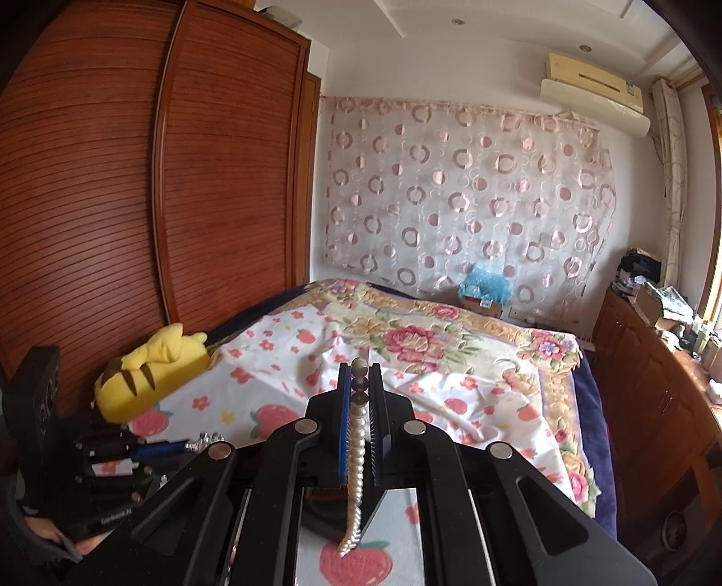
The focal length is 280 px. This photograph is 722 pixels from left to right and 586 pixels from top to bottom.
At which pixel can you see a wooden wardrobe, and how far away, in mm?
(135, 180), 594 mm

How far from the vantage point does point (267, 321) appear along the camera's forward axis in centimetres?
105.5

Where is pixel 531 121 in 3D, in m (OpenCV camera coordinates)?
(1.184, -1.251, 1.326)

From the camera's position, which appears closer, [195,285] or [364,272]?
[195,285]

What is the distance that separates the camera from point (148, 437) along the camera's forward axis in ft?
1.015

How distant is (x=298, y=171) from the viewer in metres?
1.253

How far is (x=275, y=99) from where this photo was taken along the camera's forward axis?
3.120ft

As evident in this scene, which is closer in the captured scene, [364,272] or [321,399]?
[321,399]

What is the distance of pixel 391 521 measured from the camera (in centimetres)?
25.7

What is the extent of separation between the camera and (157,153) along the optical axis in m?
0.599

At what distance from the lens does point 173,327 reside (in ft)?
2.123

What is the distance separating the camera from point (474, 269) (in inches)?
76.27

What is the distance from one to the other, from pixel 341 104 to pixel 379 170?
0.692 metres

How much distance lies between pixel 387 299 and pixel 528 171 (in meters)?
1.339

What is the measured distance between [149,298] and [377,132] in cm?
189.4

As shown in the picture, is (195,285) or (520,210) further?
(520,210)

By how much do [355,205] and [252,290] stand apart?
127.0cm

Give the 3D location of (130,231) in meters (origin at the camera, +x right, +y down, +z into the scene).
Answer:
(-0.729, -0.231, 0.636)

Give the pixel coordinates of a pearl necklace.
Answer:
(356, 450)
